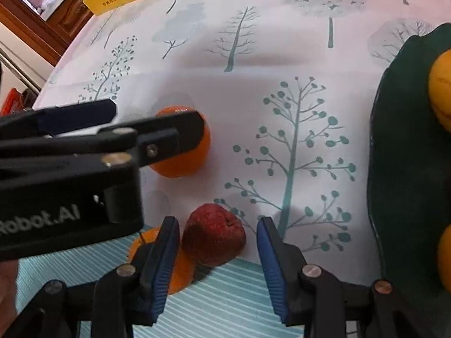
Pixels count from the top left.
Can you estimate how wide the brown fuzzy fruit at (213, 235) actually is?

About 0.032 m, judging by the image.

